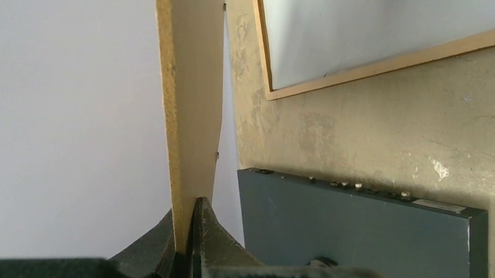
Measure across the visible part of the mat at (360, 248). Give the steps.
True size ≈ 43.1 cm
Edge pixels: (243, 226), (487, 273)
Apparent size = √((487 − 243)² + (273 − 226)²) = 248 px
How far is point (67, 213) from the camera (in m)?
0.639
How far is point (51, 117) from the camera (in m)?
0.608
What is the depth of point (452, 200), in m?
0.367
